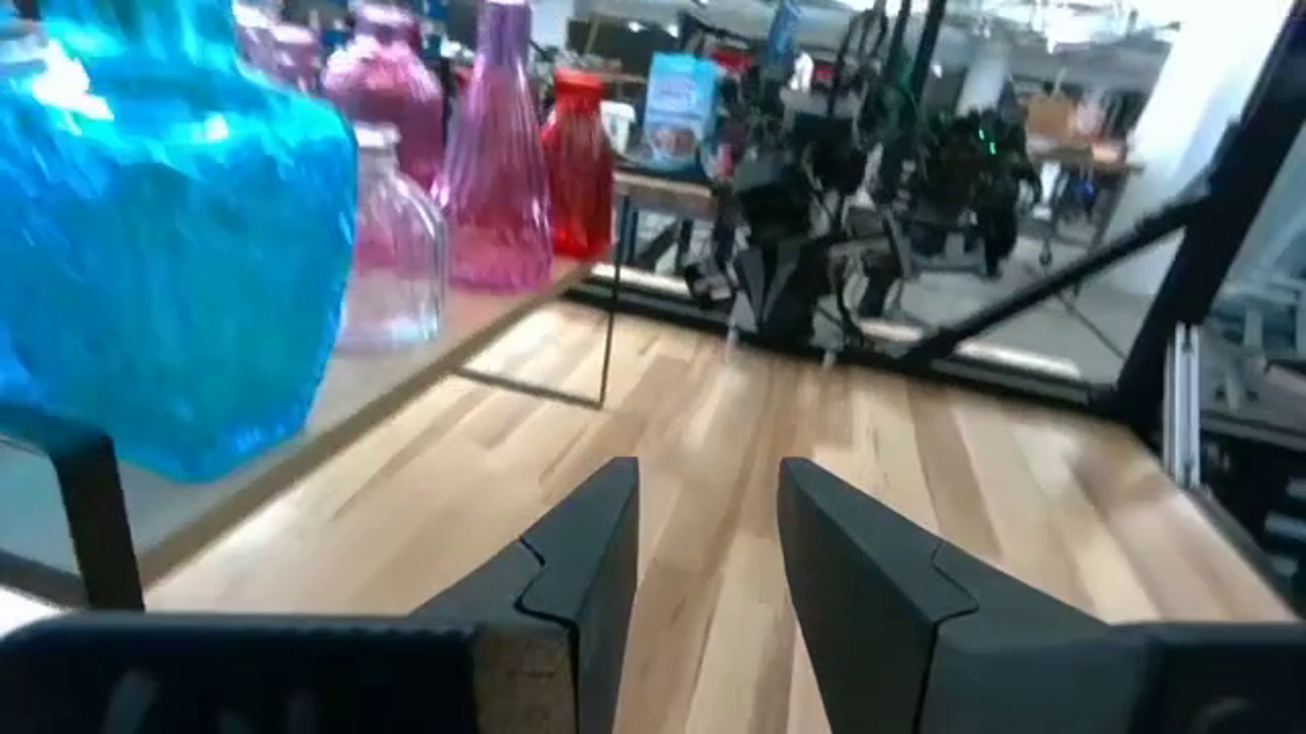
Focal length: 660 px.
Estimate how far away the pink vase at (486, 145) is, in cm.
32.9
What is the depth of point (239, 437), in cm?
17.9
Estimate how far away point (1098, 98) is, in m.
3.288
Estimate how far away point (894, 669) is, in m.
0.068
